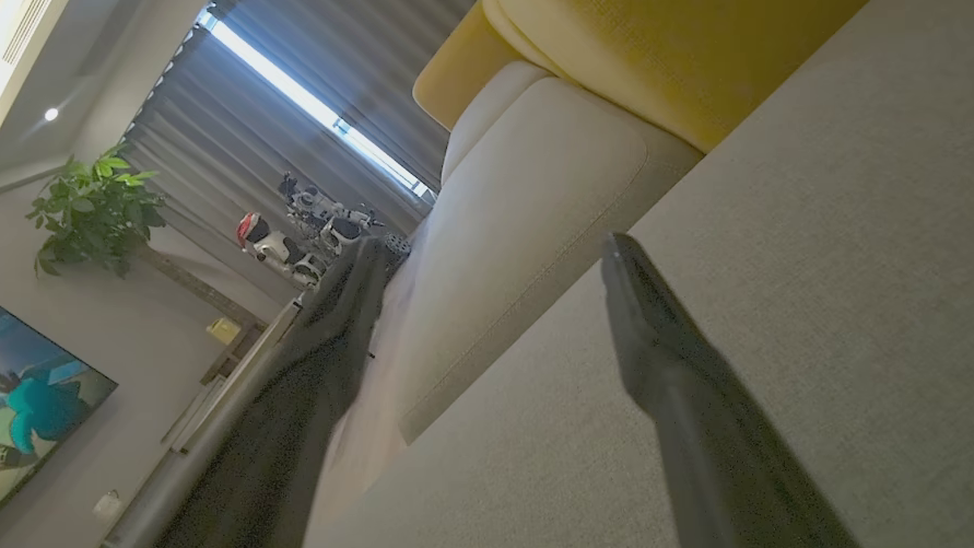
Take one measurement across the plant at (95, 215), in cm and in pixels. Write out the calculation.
Real span ≈ 63.3 cm
Opposite edges: (86, 165), (105, 268)
Apparent span = sqrt((105 - 86)^2 + (268 - 165)^2) = 105 px
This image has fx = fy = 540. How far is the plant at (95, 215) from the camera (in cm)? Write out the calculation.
Distance = focal length * real span / apparent span = 540 * 63.3 / 105 = 325.5 cm
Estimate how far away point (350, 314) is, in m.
0.089
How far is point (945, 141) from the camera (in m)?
0.252
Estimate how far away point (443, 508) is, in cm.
39.5
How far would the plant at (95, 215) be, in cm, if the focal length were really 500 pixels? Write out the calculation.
Distance = focal length * real span / apparent span = 500 * 63.3 / 105 = 301.4 cm
